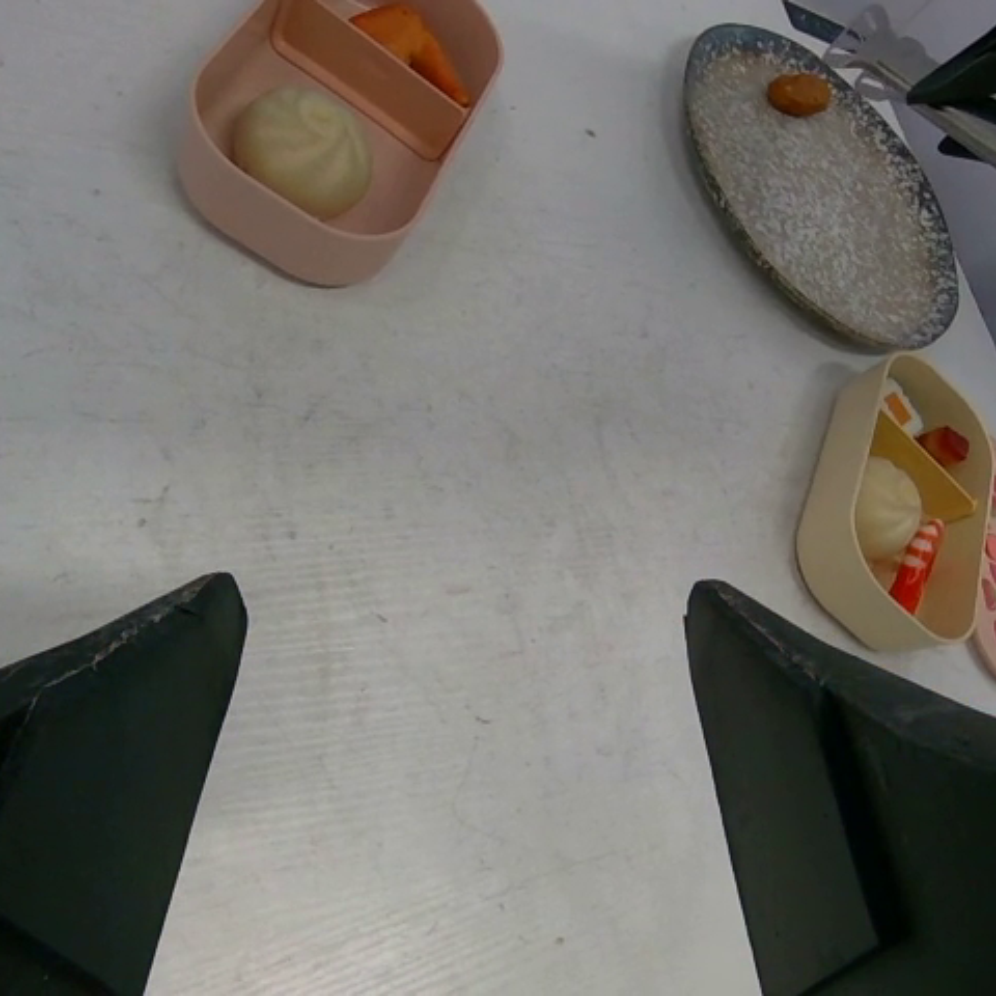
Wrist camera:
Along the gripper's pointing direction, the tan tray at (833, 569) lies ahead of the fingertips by 16.2 centimeters.
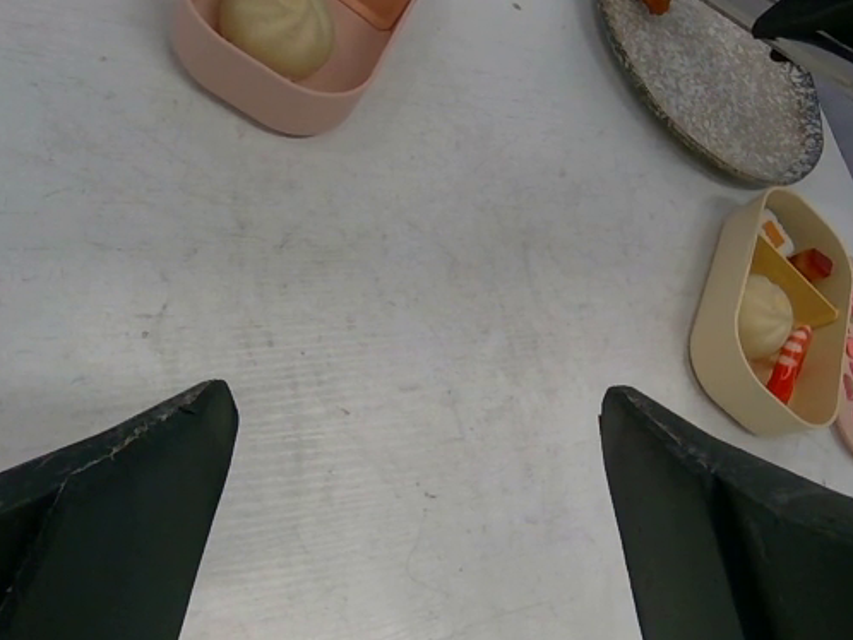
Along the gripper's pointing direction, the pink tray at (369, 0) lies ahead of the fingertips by 31.6 centimeters.
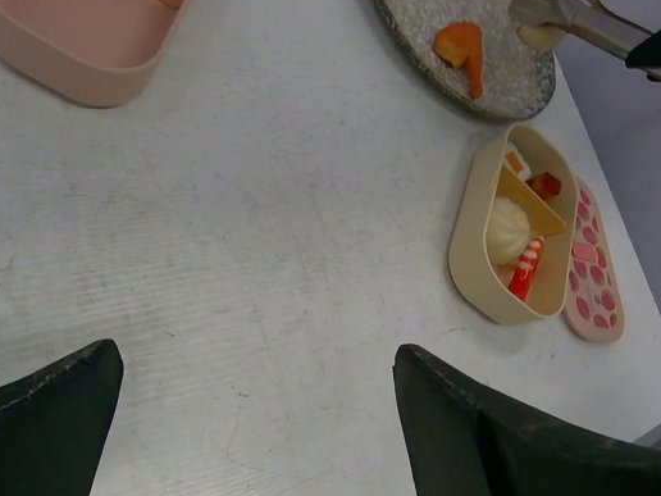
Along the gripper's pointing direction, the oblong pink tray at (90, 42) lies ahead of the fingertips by 24.1 centimeters.
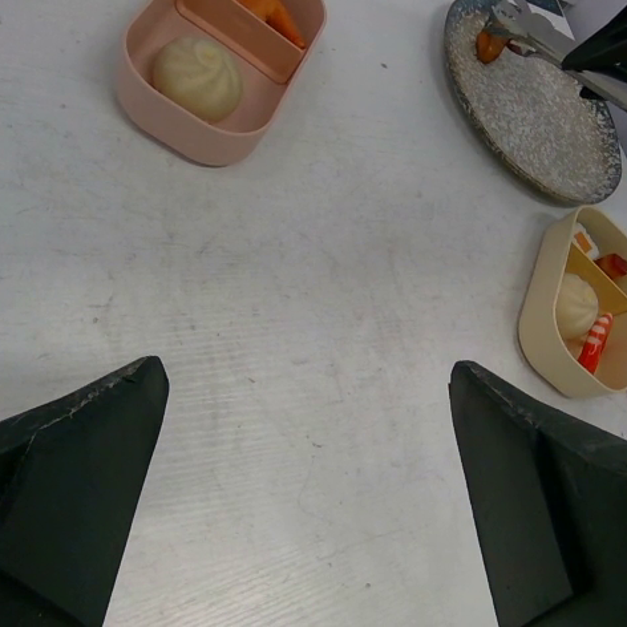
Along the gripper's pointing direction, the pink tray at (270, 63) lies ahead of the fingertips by 31.6 centimeters.
